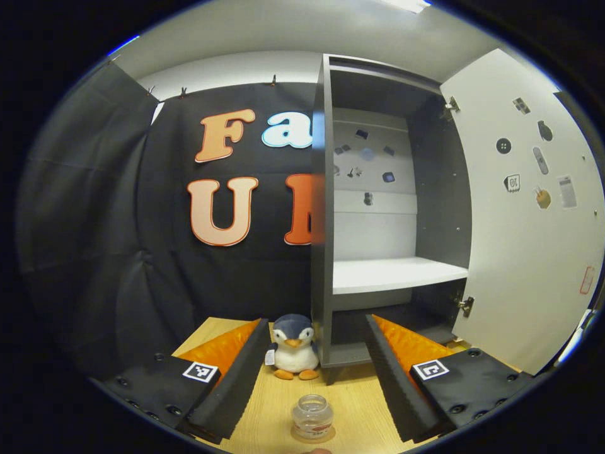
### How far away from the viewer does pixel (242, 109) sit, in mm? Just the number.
827

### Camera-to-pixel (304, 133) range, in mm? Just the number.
815

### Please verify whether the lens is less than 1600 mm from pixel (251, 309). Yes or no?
yes

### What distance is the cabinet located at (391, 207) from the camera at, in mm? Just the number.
633

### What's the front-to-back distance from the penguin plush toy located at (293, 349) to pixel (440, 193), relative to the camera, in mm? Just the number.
86

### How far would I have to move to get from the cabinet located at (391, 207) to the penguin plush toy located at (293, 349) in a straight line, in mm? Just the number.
572

